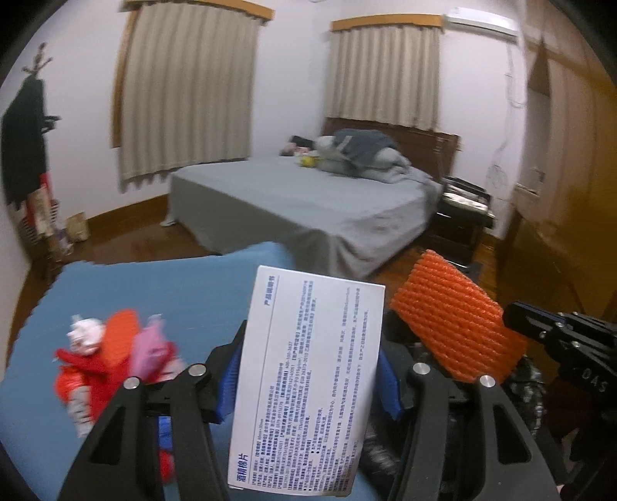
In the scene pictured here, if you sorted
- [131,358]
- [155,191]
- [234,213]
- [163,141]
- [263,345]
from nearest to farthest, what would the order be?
[263,345] < [131,358] < [234,213] < [163,141] < [155,191]

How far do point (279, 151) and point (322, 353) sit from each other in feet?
11.021

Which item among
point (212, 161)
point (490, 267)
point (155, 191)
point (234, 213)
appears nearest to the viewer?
point (234, 213)

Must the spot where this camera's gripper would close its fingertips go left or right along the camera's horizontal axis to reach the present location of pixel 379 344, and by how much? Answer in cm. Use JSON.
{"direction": "right", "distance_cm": 2.9}

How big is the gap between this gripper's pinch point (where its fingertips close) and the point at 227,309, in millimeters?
257

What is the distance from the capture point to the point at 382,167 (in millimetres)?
1632

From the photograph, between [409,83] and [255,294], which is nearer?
[255,294]

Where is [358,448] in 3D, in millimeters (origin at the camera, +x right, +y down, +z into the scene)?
(20, 75, 72)

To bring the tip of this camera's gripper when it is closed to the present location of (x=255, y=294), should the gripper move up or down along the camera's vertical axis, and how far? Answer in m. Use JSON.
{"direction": "up", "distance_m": 0.022}

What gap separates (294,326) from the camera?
8.6 cm

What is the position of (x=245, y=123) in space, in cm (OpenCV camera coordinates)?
(-74.4, -165.4, 238.8)

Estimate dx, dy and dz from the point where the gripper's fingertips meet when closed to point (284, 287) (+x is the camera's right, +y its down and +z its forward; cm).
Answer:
(-0.9, -2.5, -4.0)

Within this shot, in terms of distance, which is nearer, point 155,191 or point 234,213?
point 234,213

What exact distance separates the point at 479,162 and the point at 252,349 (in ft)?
8.768

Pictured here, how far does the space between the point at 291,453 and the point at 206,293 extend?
0.350 m

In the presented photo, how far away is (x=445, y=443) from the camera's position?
0.040m

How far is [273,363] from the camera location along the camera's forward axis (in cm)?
8.1

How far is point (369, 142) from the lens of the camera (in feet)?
5.098

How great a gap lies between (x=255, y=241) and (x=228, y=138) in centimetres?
195.3

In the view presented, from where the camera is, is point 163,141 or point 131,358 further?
point 163,141

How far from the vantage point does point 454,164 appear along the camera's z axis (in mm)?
1987

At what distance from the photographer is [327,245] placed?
80.5 centimetres

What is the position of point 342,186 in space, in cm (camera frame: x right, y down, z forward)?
(20.8, -46.2, 137.8)

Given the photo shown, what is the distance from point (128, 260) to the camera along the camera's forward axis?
4.385 feet

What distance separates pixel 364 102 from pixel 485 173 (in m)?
1.609

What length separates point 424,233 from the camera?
78.57 inches

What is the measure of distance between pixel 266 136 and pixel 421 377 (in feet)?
10.582
